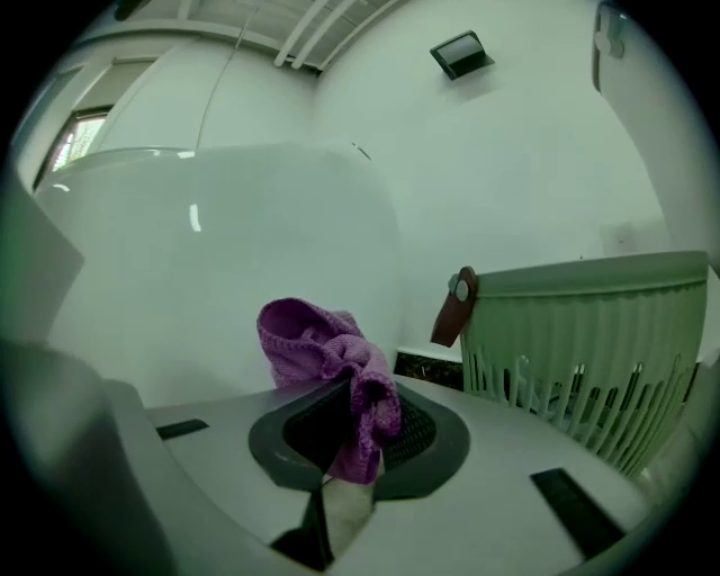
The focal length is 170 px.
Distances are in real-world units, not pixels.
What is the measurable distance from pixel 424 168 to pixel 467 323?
0.516m

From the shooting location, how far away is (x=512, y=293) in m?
0.089

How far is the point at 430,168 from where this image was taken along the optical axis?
433mm

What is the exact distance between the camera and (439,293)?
1.461 feet

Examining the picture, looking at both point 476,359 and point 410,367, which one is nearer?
point 476,359

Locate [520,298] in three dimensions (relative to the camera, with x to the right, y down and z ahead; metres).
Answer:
(0.099, 0.007, 0.084)

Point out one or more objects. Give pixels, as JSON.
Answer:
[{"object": "cloth", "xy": [332, 370]}]

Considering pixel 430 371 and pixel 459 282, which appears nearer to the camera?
pixel 459 282

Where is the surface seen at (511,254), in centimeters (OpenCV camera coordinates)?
(33.4, -7.4, 30.5)

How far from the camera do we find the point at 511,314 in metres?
0.092

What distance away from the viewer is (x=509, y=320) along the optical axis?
9.4 cm

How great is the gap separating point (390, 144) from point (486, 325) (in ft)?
2.331

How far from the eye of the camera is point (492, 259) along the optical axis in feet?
1.109

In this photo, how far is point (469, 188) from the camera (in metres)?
0.360

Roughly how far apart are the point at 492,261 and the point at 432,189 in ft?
0.875

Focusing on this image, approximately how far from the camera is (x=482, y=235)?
1.155ft

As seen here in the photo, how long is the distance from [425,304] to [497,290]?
38.9 cm

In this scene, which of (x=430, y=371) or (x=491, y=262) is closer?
(x=491, y=262)
